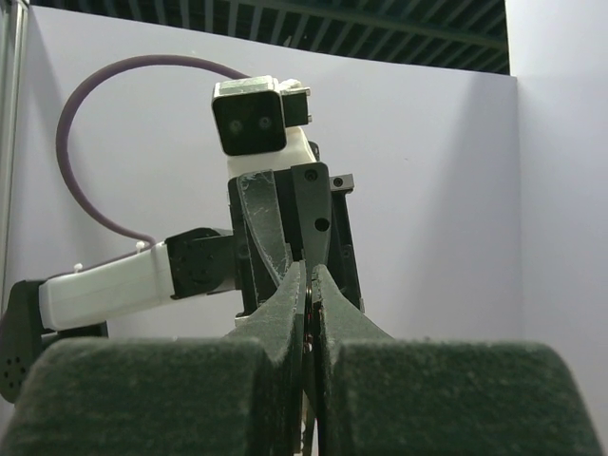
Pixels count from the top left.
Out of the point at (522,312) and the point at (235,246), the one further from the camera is the point at (522,312).
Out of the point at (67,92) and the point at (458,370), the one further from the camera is the point at (67,92).
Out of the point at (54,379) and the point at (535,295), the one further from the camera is the point at (535,295).
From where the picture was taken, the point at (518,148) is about 85 centimeters away.
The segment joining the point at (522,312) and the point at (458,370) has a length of 97 centimeters.
